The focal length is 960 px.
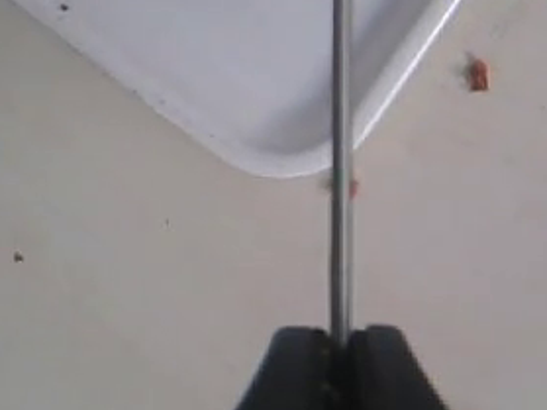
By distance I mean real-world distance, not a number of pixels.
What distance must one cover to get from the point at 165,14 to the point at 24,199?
2.86 inches

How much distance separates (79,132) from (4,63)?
33mm

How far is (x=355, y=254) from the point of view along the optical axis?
26.6cm

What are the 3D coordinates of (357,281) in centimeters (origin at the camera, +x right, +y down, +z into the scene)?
(2.3, 2.1, 26.7)

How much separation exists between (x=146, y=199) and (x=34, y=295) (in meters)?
0.048

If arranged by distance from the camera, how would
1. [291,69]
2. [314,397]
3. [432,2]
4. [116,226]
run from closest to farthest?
1. [314,397]
2. [432,2]
3. [291,69]
4. [116,226]

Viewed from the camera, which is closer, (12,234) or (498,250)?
(498,250)

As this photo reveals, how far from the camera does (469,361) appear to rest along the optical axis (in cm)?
25.8

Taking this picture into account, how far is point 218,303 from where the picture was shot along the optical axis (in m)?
0.281

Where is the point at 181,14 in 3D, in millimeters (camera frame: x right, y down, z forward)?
(-27, -55, 277)

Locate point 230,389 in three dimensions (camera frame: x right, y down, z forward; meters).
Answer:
(-0.012, 0.052, 0.281)

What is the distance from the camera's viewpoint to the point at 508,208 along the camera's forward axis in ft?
0.825

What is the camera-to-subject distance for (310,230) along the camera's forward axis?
10.64 inches

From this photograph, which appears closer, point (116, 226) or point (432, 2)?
point (432, 2)

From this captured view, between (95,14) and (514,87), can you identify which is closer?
(514,87)

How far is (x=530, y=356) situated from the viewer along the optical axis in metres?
0.252

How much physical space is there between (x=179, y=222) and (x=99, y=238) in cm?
2.7

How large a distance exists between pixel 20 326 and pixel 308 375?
0.714 ft

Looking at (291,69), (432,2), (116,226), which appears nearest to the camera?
(432,2)

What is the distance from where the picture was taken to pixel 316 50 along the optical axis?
0.264 metres

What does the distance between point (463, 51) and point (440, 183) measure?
3.6 centimetres

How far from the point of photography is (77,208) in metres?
0.295

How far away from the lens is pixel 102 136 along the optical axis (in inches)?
11.45
